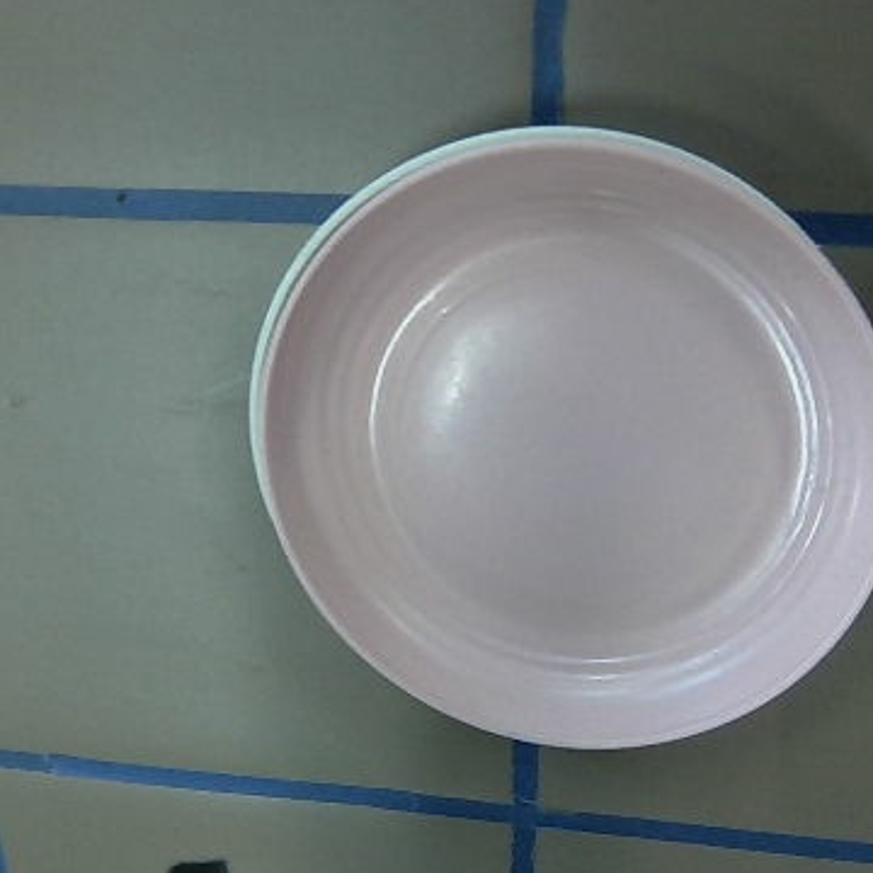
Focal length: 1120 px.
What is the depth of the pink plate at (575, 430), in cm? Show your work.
Actual span ~ 20.7 cm
Edge pixels: (398, 170), (756, 707)
Span in pixels = sqrt((756 - 398)**2 + (707 - 170)**2) = 645 px
Depth = focal length * actual span / span in pixels = 1120 * 20.7 / 645 = 35.9 cm
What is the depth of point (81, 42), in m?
0.36
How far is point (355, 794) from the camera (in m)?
0.47
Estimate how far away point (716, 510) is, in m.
0.38
